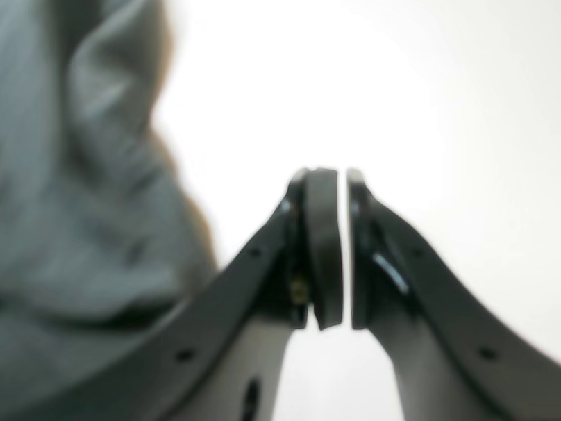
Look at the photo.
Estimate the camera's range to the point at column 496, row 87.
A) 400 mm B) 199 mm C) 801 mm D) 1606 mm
B
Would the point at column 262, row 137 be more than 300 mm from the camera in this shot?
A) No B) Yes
A
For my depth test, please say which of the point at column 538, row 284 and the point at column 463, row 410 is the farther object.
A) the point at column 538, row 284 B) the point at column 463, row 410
A
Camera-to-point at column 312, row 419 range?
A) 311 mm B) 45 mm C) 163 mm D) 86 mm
C
